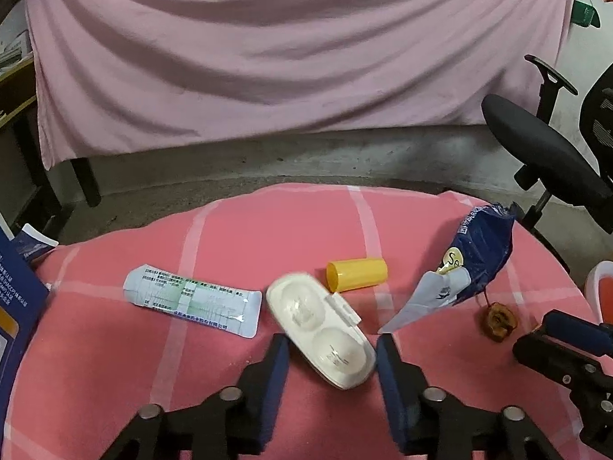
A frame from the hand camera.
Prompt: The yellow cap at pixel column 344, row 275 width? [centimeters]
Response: 1.5

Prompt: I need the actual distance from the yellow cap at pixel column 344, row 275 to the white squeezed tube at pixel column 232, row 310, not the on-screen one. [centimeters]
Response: 5.6

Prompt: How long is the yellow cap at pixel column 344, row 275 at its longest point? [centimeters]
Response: 3.2

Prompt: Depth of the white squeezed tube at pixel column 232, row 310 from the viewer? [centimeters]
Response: 12.1

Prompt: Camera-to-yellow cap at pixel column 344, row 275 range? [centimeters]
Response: 13.4

